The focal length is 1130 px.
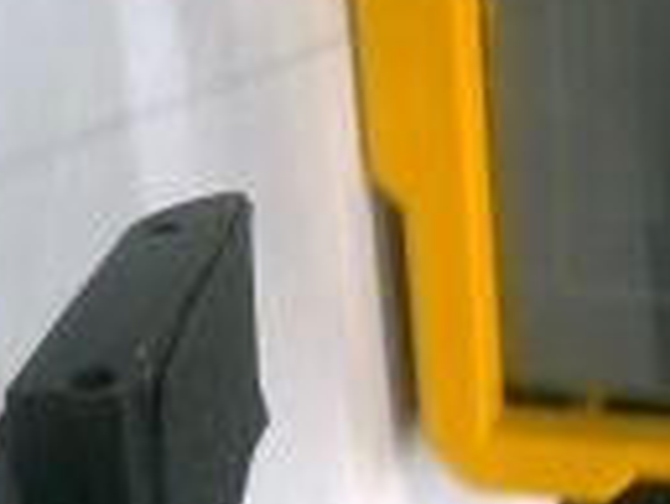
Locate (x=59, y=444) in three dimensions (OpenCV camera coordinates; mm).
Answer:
(-17, 12, 74)

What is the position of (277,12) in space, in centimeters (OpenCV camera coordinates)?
(-1.0, -4.4, 21.0)

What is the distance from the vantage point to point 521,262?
256mm

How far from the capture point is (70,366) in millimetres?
76

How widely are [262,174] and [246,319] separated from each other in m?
0.105

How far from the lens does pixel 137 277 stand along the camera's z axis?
0.294ft

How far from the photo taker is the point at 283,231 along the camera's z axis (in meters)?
0.215

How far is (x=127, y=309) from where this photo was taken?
0.084m

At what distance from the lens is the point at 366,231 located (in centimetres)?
25.2

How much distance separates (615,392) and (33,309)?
0.150 meters

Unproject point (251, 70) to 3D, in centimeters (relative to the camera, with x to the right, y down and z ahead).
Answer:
(-1.4, -3.2, 20.2)

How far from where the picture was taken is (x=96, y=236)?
16.3 cm

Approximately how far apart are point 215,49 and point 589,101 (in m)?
0.088

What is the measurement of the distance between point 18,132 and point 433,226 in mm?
118

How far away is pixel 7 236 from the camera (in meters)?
0.146

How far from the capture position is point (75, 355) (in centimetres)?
7.8
